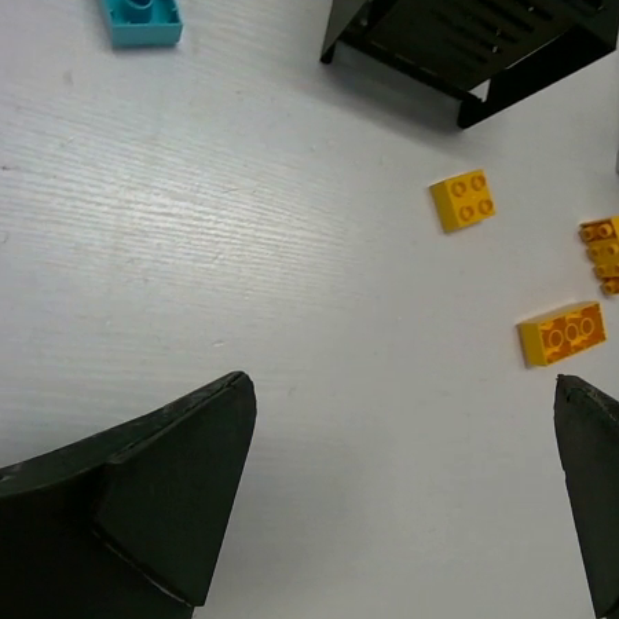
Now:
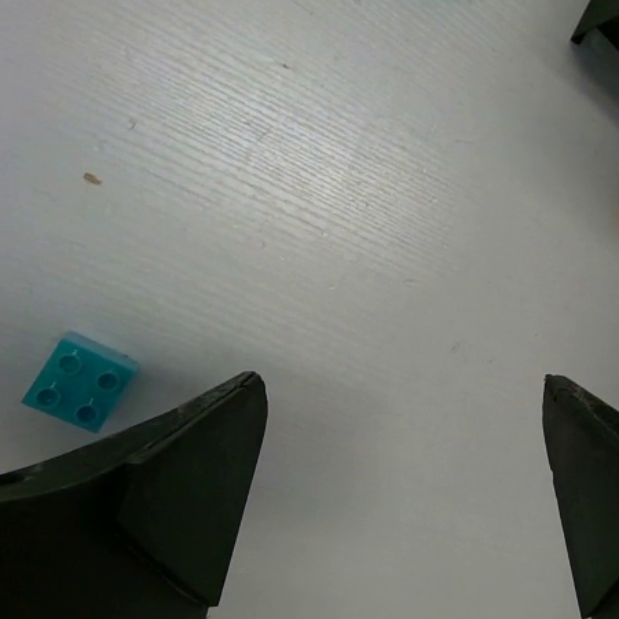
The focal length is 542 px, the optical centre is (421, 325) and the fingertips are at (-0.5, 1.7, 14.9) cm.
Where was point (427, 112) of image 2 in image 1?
[183, 171]
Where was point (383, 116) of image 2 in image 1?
[135, 188]
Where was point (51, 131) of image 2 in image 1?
out of view
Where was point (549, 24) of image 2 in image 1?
[290, 52]
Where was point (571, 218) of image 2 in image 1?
[375, 231]
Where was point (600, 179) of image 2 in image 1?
[394, 186]
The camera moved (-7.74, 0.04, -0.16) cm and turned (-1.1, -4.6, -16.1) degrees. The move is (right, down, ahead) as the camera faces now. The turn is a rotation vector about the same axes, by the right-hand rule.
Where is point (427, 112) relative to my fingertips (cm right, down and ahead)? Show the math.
In image 1: (183, 171)
Lens distortion: small
With the camera's turn undone = (183, 171) rotated by (1.1, 4.6, 16.1) degrees = (283, 111)
Shift in x = 283 − 427 = -144 px
Pixels from centre = 283 − 421 = -138 px
Depth = (focal length × move right − pixels from centre × move ahead) ÷ shift = (542 × (-7.74) − (-138) × (-0.16)) ÷ (-144) = (-4195.08 − 22.08) ÷ (-144) = -4217.16 ÷ (-144) = 29.3 cm
Right of the camera = (x − centre x) × depth ÷ focal length = (427 − 421) × 29.3 ÷ 542 = 0.3 cm
Down from the camera = (y − centre y) × depth ÷ focal length = (112 − 325) × 29.3 ÷ 542 = -11.5 cm
From the fingertips = (right, down, depth) − fingertips = (0.3, -11.5, 29.3) − (-0.5, 1.7, 14.9) = (0.8, -13.2, 14.4) cm
Between the fingers? no
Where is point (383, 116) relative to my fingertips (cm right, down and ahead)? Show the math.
In image 1: (135, 188)
Lens distortion: small
With the camera's turn undone = (135, 188) rotated by (1.1, 4.6, 16.1) degrees = (235, 116)
Shift in x = 235 − 383 = -148 px
Pixels from centre = 235 − 421 = -186 px
Depth = (focal length × move right − pixels from centre × move ahead) ÷ shift = (542 × (-7.74) − (-186) × (-0.16)) ÷ (-148) = (-4195.08 − 29.76) ÷ (-148) = -4224.84 ÷ (-148) = 28.5 cm
Right of the camera = (x − centre x) × depth ÷ focal length = (383 − 421) × 28.5 ÷ 542 = -2.0 cm
Down from the camera = (y − centre y) × depth ÷ focal length = (116 − 325) × 28.5 ÷ 542 = -11.0 cm
From the fingertips = (right, down, depth) − fingertips = (-2.0, -11.0, 28.5) − (-0.5, 1.7, 14.9) = (-1.5, -12.7, 13.6) cm
Between the fingers? no
